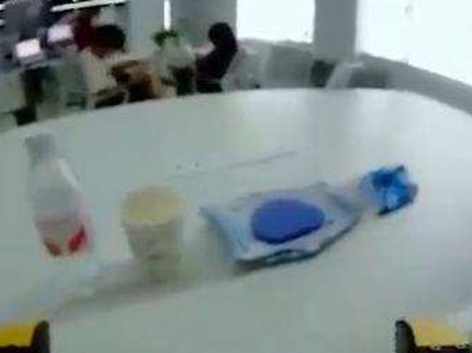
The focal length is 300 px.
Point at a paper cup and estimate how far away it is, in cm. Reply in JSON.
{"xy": [150, 209], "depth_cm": 30.2}
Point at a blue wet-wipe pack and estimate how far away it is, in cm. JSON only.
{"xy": [269, 227], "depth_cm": 37.2}
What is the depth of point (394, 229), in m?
0.39
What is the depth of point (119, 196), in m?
0.46
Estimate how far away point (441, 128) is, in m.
0.92
